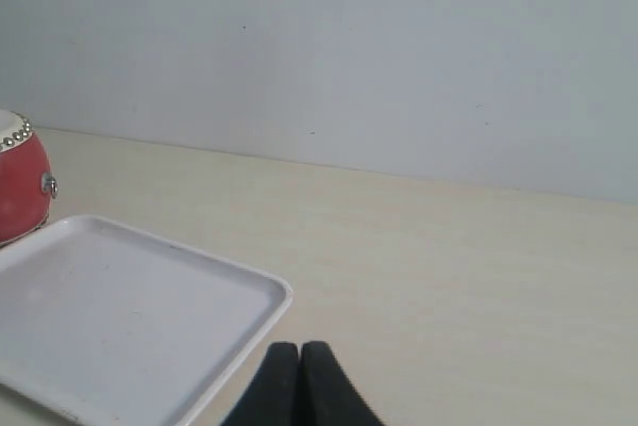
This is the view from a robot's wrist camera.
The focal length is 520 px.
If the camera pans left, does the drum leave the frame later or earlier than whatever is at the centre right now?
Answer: Later.
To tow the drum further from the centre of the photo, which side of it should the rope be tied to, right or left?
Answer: Left.
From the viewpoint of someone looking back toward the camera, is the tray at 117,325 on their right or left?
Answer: Right.
